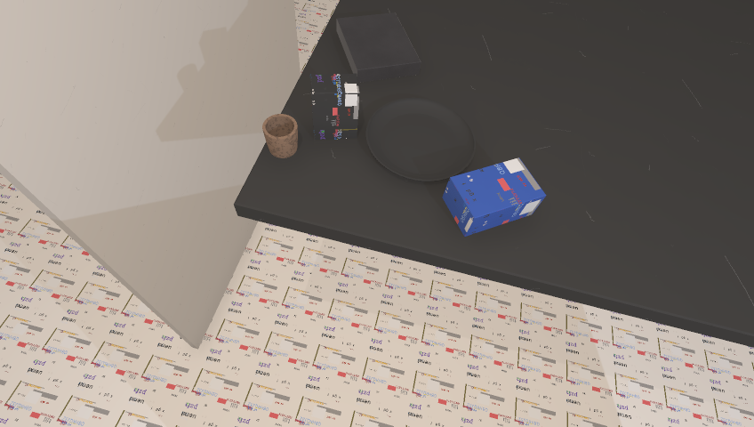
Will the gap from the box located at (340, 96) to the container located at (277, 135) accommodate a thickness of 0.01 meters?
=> Yes.
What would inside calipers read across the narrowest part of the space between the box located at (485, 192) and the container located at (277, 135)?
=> 0.19 meters.
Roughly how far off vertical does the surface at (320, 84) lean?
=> 90 degrees.
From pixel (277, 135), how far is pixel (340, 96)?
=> 0.10 meters.
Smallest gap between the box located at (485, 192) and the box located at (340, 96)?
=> 0.14 meters.
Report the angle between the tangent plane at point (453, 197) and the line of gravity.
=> 0 degrees.
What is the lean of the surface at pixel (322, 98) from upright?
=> 1 degree.
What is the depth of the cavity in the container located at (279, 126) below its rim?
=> 0.04 meters.
